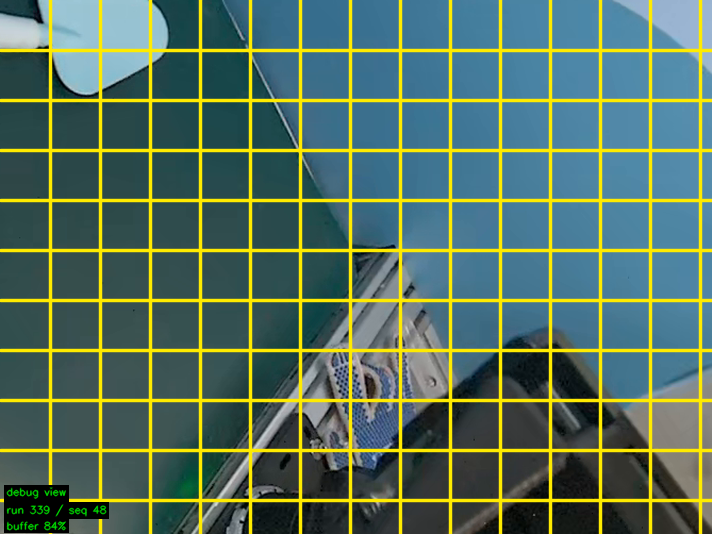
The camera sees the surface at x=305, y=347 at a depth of 61.6 centimeters.
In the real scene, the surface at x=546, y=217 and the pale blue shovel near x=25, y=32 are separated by 43.7 centimeters, point to point.
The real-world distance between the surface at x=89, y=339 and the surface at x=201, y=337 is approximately 9.7 centimeters.
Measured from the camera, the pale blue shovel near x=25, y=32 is 42.7 centimeters away.
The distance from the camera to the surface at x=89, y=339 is 44.6 centimeters.
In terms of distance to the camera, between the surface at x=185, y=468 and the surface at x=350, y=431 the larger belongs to the surface at x=350, y=431.
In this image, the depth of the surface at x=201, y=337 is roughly 52.4 centimeters.
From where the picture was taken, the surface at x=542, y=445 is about 13.6 centimeters away.
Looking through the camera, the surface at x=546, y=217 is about 65.1 centimeters away.
